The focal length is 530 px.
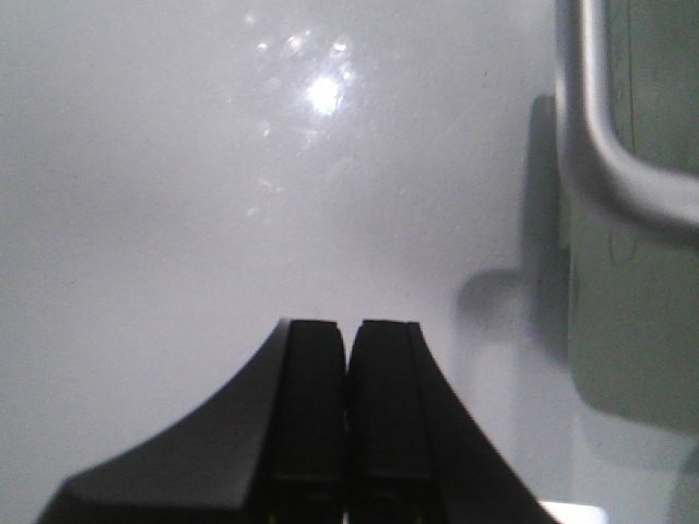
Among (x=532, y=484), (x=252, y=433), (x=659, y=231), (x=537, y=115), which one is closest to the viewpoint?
(x=252, y=433)

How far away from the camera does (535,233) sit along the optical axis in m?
0.372

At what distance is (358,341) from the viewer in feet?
0.353

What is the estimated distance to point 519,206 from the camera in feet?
1.232

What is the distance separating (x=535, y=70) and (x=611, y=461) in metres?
0.273

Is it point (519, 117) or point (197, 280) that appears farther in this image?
point (519, 117)

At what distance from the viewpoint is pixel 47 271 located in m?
0.352

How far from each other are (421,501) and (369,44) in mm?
373

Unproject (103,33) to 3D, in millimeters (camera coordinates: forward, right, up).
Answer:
(392, -180, 149)

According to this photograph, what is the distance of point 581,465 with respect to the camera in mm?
342

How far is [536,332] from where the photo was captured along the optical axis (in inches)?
14.09

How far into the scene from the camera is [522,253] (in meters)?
0.369

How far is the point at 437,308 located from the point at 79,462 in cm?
24.2

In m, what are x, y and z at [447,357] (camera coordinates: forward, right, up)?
(0.352, 0.063, -0.079)

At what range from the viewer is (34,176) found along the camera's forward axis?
0.366 m

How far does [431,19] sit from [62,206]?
0.968 ft

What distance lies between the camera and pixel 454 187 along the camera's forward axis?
0.377 metres

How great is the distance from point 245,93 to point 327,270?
0.465 ft

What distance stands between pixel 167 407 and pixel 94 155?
6.99 inches

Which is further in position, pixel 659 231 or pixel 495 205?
pixel 495 205

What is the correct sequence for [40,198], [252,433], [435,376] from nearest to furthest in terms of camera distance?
[252,433] < [435,376] < [40,198]

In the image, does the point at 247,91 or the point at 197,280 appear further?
the point at 247,91

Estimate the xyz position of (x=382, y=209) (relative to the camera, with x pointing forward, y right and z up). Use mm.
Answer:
(372, 22, 20)
